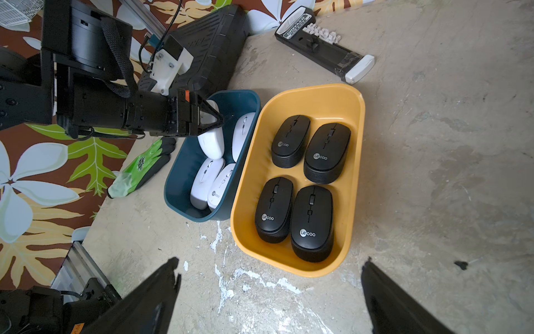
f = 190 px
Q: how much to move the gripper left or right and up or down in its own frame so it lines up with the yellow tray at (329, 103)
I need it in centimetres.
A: The in-plane displacement from the gripper axis to the yellow tray at (329, 103) amounts to 10.0 centimetres to the right and 3.7 centimetres up.
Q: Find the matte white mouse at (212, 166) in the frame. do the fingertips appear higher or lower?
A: The fingertips are lower in the frame.
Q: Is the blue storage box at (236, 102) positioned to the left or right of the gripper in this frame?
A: The answer is left.
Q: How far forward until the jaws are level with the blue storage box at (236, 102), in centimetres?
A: About 35.2 centimetres along the axis.
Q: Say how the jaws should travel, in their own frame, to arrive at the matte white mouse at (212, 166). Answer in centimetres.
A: It's 11.3 centimetres to the left, 8.7 centimetres down and 28.7 centimetres forward in the gripper's frame.
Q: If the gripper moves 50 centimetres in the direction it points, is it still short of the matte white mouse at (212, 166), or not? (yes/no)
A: No
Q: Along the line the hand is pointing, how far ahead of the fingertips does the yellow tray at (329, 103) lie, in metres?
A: 0.251 metres in the pointing direction.
